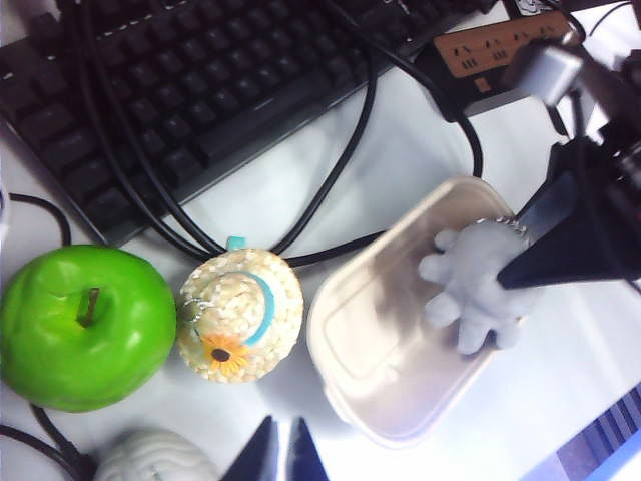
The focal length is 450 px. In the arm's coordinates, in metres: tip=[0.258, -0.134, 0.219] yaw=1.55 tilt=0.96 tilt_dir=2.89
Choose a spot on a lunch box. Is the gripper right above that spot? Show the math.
Lunch box: at (371, 332)
Going straight down, the gripper lands at: (206, 434)
Error right in the image ≈ 0.101 m
Error up in the image ≈ 0.067 m
Image right, in the arm's axes = (cos(yaw), sin(yaw)) = (cos(1.55), sin(1.55)) = (0.021, 1.000)
Image up, in the arm's axes = (-sin(yaw), cos(yaw)) = (-1.000, 0.021)
Move = error right · image right + error up · image up = 0.101 · (0.021, 1.000) + 0.067 · (-1.000, 0.021) = (-0.065, 0.102) m
New position = tip + move = (0.258, -0.134) + (-0.065, 0.102) = (0.193, -0.032) m
Length of the move = √((-0.065)² + 0.102²) = 0.121 m
Lined up (within 0.02 m)? 0.121 ≥ 0.02, so no
